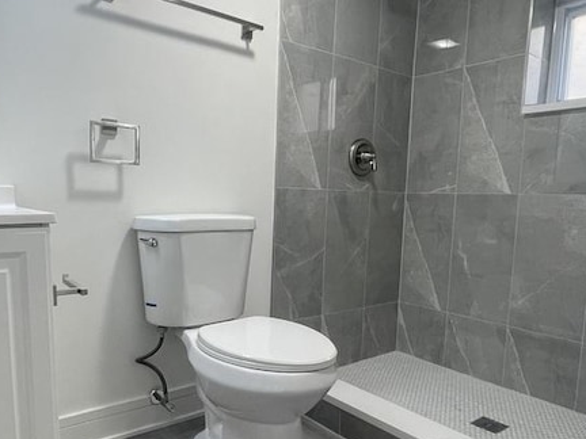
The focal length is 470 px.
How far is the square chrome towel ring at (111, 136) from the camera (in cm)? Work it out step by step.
Opposite edges: (88, 142), (141, 142)
True span ≈ 16.9 cm
Span in the image = 141 − 88 = 53 px
Depth = focal length × true span ÷ span in the image = 470 × 16.9 ÷ 53 = 149.9 cm
